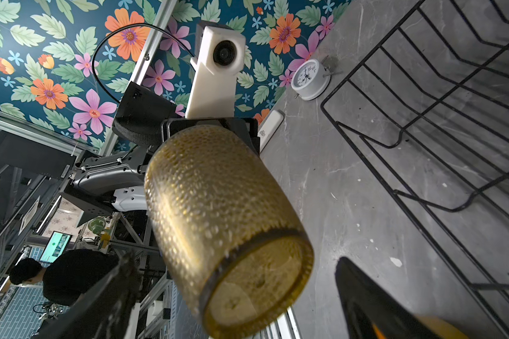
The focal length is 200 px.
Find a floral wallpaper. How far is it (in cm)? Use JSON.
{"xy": [11, 47], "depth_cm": 53.2}
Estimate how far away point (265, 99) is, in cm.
73.1
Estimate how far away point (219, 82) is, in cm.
19.1
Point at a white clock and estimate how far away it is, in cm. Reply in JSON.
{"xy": [311, 78], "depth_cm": 48.1}
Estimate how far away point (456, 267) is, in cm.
15.0
